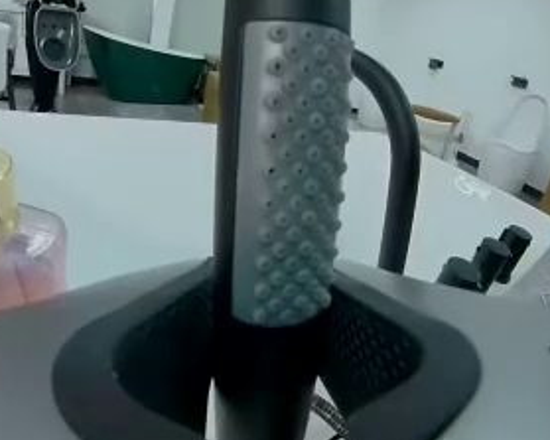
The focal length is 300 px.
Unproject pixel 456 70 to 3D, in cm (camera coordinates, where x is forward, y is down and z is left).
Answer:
(309.8, -171.0, -233.3)

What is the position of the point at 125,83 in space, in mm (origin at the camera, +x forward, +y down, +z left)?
(2367, -1181, 1410)

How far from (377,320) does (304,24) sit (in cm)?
7.9

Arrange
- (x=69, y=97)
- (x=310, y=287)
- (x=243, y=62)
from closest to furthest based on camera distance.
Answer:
(x=243, y=62)
(x=310, y=287)
(x=69, y=97)

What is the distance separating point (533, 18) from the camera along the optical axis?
2132 millimetres

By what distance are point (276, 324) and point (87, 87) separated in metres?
3.467

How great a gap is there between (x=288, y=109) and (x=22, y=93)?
3.083 meters

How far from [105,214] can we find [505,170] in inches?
122.42

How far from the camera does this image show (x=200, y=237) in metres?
0.531

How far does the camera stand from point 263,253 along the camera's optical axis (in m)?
0.079

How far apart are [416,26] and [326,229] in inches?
182.86

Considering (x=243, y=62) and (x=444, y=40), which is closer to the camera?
(x=243, y=62)

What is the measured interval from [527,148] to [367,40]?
2688 mm

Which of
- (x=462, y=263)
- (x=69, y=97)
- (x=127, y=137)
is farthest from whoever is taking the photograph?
(x=69, y=97)

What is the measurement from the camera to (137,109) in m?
2.420

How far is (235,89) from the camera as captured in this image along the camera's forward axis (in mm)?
66

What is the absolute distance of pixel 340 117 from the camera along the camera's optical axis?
6.8cm

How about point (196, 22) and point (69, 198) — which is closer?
point (69, 198)

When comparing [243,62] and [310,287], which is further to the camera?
[310,287]

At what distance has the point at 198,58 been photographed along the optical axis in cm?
260.0

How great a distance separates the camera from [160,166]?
2.096 feet

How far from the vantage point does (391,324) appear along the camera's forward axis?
0.081m

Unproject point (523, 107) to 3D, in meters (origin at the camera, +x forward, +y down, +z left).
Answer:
(2.455, -0.946, -2.602)
